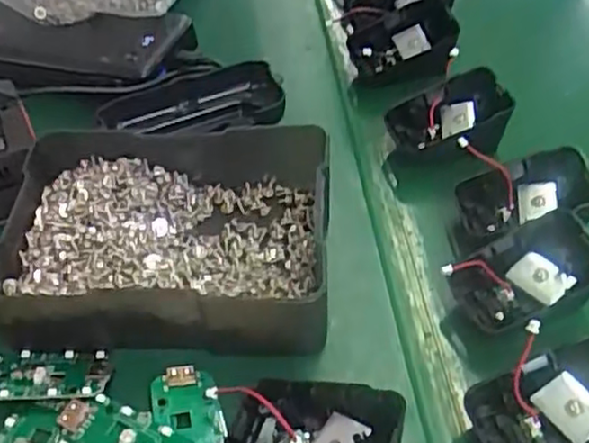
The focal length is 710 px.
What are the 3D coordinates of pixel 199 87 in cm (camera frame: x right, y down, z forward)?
(-5.9, -8.3, 44.1)

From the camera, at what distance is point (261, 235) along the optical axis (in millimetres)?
377

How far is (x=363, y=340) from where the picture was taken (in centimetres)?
34.5

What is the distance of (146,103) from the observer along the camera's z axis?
43.2cm

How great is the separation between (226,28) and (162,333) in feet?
1.419

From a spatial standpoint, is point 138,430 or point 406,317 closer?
point 138,430

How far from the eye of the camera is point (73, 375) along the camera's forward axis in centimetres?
32.3

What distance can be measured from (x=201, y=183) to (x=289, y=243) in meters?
0.064

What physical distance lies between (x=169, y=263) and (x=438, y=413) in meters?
0.144

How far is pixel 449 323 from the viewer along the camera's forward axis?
1.231 ft

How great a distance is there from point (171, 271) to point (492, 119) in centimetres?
20.2

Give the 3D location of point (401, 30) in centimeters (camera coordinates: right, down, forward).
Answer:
(7.3, -13.1, 49.4)

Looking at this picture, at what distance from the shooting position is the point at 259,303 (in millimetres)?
305

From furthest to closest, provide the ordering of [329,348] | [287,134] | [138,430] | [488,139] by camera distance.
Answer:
[488,139]
[287,134]
[329,348]
[138,430]

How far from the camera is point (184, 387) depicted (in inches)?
12.63

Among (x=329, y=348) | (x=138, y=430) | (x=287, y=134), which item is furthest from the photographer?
(x=287, y=134)

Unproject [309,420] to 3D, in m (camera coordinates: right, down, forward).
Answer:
(0.006, 0.085, 0.300)

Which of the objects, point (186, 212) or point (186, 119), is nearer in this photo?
point (186, 212)

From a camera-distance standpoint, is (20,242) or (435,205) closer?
(20,242)

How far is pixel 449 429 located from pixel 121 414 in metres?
0.148

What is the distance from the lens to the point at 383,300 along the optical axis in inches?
14.09

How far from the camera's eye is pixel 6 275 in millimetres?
339

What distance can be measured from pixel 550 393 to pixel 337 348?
97 millimetres
